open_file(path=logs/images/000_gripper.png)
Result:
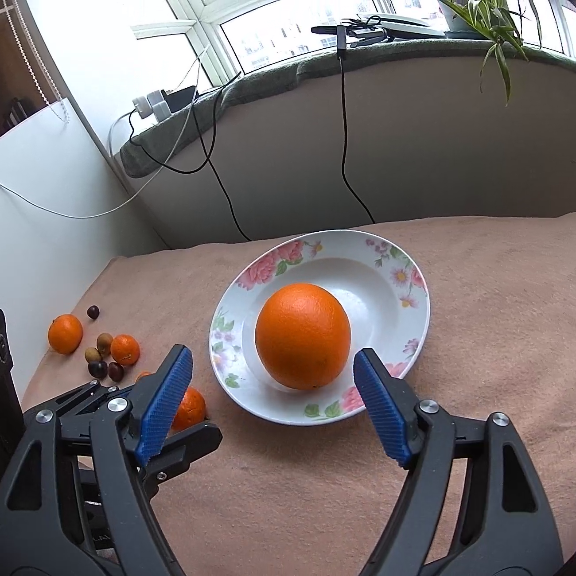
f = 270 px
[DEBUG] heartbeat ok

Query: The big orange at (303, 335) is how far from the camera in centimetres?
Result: Approximately 15.7 cm
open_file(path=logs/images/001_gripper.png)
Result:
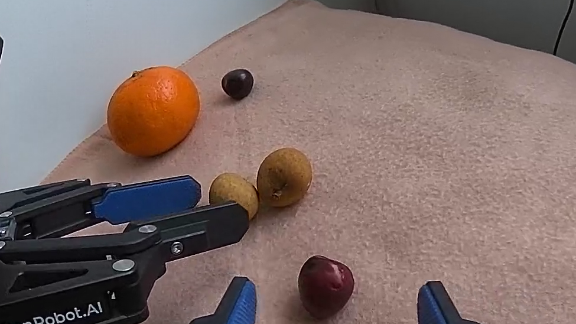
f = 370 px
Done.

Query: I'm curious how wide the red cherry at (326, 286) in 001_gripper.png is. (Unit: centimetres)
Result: Approximately 2.2 cm
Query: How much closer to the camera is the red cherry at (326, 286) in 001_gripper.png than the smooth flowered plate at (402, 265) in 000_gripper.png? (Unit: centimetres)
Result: 6.7 cm
